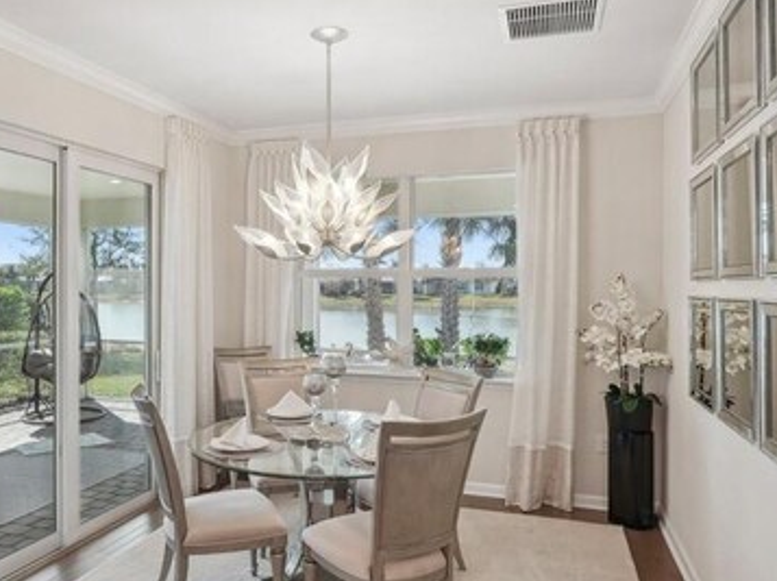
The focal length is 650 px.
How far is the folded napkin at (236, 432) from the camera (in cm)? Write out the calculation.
Edges: (210, 441), (262, 441)
True size: about 24.4 cm
Size in the image = 262 - 210 = 52 px
Depth = focal length * true size / size in the image = 650 * 24.4 / 52 = 305.0 cm
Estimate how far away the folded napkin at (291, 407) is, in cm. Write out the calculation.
Edges: (265, 411), (312, 411)
True size: about 24.5 cm
Size in the image = 312 - 265 = 47 px
Depth = focal length * true size / size in the image = 650 * 24.5 / 47 = 338.8 cm
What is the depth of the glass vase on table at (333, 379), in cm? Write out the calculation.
Edges: (332, 351), (334, 424)
True size: about 38.5 cm
Size in the image = sqrt((334 - 332)^2 + (424 - 351)^2) = 73 px
Depth = focal length * true size / size in the image = 650 * 38.5 / 73 = 342.8 cm
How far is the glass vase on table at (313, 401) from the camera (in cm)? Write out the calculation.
Edges: (315, 368), (315, 433)
True size: about 33.6 cm
Size in the image = 433 - 368 = 65 px
Depth = focal length * true size / size in the image = 650 * 33.6 / 65 = 336.0 cm
